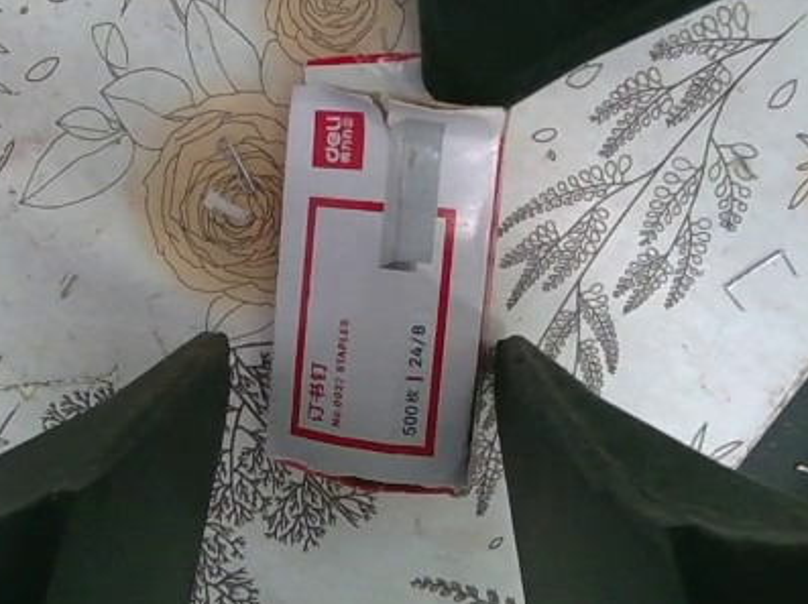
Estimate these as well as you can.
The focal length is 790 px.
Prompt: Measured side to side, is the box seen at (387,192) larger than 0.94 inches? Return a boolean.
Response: true

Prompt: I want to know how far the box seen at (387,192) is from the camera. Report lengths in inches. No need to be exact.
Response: 5 inches

